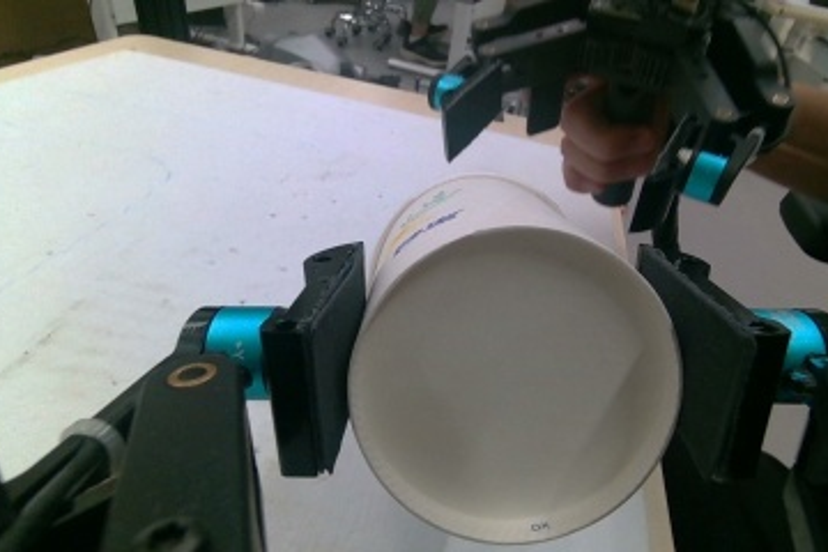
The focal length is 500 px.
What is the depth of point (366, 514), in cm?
17.6
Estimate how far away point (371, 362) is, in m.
0.08
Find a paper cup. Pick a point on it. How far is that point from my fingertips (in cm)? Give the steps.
Where the fingertips would meet: at (502, 303), depth ≈ 11.2 cm
Paper cup: at (514, 362), depth ≈ 8.2 cm
Forward = object depth - fingertip depth = 8.2 - 11.2 = -3.0 cm
Right of the fingertips ≈ -0.1 cm
Down from the fingertips ≈ 0.8 cm
Straight-line distance = sqrt(forward^2 + right^2 + down^2) = sqrt((-3.0)^2 + (-0.1)^2 + 0.8^2) = 3.1 cm
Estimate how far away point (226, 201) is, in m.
0.32
